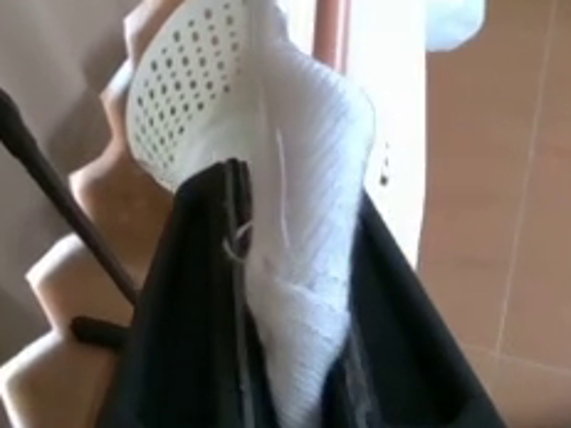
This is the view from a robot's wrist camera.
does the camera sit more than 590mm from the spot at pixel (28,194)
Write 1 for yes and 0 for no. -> 1
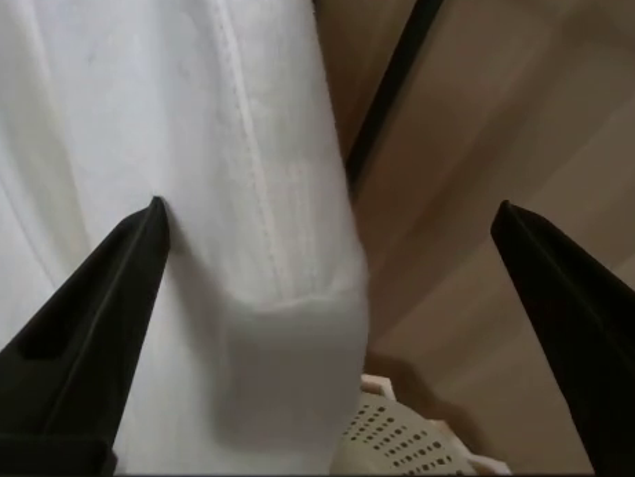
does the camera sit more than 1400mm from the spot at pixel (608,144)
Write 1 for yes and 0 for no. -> 0
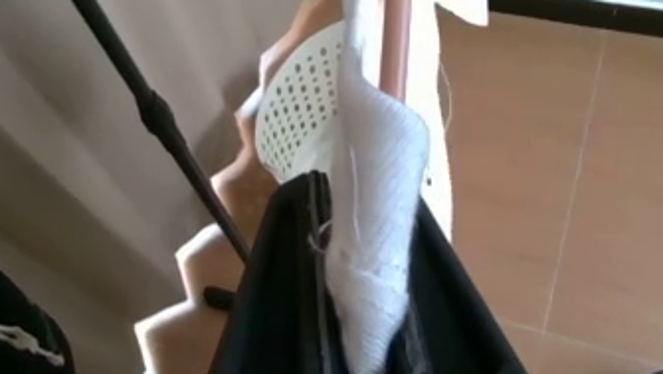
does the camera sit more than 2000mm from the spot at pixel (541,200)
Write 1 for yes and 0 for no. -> 0
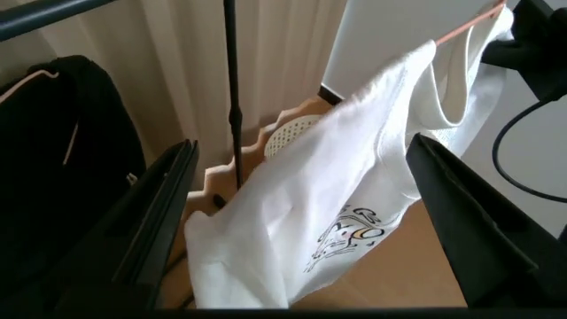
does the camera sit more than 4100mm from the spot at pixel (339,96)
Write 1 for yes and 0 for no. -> 0
